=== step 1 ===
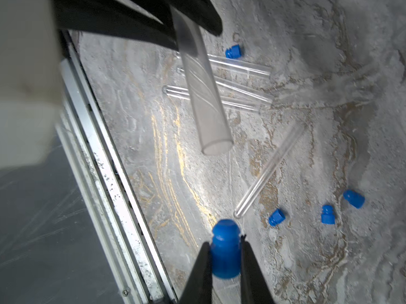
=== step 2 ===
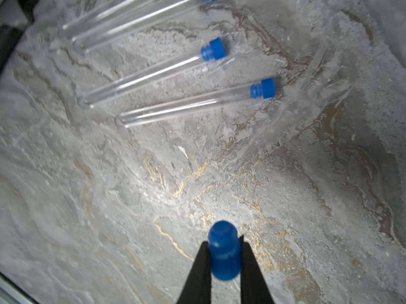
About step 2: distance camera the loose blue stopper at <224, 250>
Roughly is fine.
Around 3 in.
